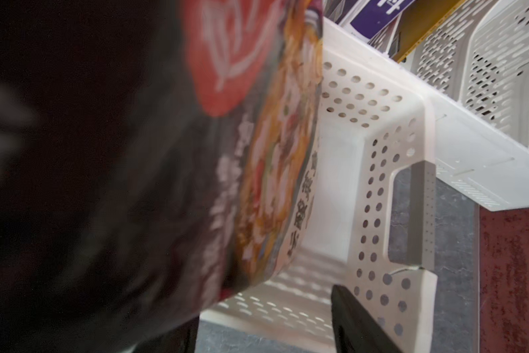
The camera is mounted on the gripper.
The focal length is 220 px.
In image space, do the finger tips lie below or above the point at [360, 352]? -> above
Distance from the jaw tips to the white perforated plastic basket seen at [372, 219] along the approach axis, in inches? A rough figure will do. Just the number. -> 5
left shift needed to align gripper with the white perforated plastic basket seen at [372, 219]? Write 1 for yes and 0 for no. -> 0
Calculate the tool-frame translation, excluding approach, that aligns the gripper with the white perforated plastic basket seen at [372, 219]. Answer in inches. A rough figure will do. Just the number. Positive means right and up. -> [4, -2]
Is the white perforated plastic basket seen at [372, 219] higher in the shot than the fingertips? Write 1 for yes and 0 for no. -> 1
